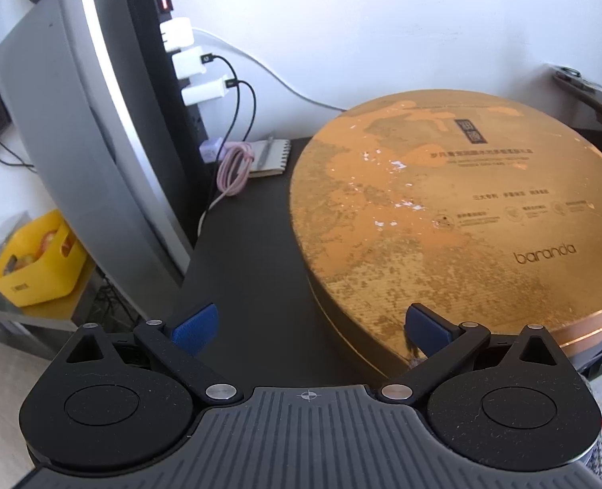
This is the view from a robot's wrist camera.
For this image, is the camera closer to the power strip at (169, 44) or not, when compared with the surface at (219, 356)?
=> No.
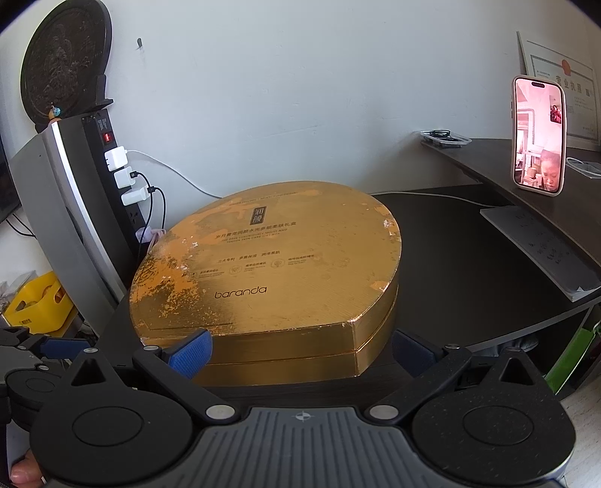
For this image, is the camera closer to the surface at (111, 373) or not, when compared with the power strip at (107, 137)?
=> Yes.
